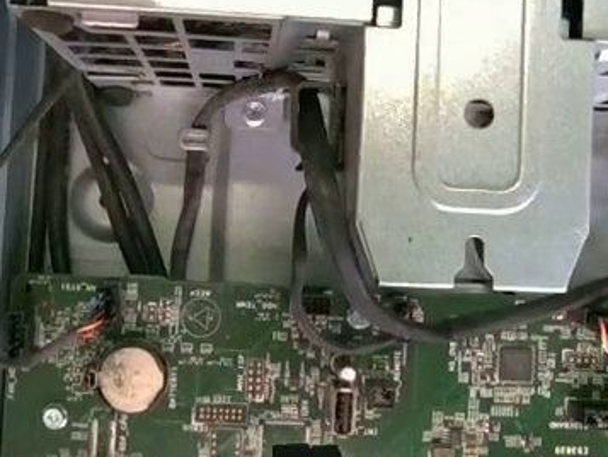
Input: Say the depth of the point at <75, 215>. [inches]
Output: It's roughly 8.9 inches from the lens.
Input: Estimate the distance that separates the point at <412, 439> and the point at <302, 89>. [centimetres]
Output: Roughly 12.4 centimetres in a straight line.
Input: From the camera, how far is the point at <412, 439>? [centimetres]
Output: Close to 22.2 centimetres.
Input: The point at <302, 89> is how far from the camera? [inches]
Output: About 6.2 inches.
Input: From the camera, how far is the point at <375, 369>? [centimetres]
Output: I'd estimate 22.0 centimetres.
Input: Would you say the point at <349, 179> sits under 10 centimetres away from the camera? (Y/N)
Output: N
